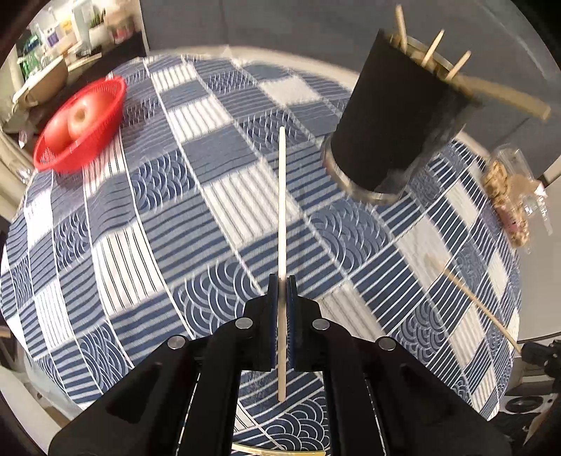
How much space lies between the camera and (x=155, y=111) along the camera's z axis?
9.89 inches

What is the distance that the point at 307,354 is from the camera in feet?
0.219

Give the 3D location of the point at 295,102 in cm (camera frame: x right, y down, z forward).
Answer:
(2.4, -18.8, 28.6)

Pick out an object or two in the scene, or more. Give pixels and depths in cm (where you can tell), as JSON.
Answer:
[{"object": "red basket", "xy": [81, 126]}, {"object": "blue-and-white checked tablecloth", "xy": [147, 225], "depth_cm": 19.4}, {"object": "loose chopstick-like stick", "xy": [482, 307]}, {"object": "pale chopstick", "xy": [281, 196]}, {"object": "black utensil holder", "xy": [393, 116], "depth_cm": 13.5}]

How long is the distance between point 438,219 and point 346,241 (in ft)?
0.538

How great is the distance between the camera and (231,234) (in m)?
0.203

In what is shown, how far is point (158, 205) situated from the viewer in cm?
20.3

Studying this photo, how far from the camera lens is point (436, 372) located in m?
0.172

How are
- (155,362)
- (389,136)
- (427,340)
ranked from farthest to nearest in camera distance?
(427,340) → (389,136) → (155,362)

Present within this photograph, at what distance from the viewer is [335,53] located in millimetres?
312

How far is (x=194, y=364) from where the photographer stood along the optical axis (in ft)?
0.210

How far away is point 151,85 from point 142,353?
1.327 feet

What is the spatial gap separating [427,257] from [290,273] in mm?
178

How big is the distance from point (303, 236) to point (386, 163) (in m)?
0.109

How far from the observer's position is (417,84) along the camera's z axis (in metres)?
0.101

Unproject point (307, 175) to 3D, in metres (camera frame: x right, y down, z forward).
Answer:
(0.032, -0.059, 0.239)

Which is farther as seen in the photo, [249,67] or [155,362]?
[249,67]

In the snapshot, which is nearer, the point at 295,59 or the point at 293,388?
the point at 293,388
